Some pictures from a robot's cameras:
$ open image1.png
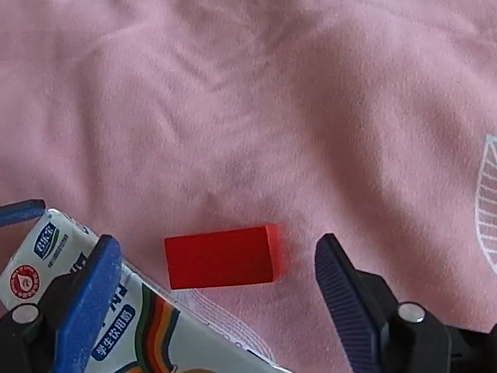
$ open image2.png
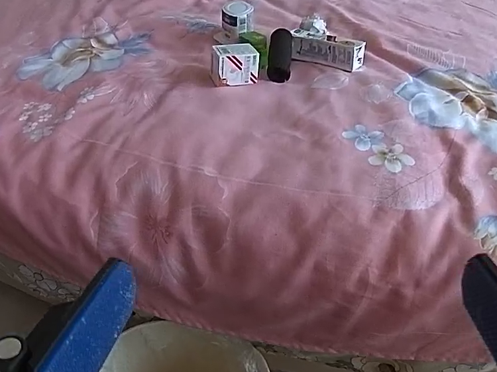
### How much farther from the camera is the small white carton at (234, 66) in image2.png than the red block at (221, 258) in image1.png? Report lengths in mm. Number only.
403

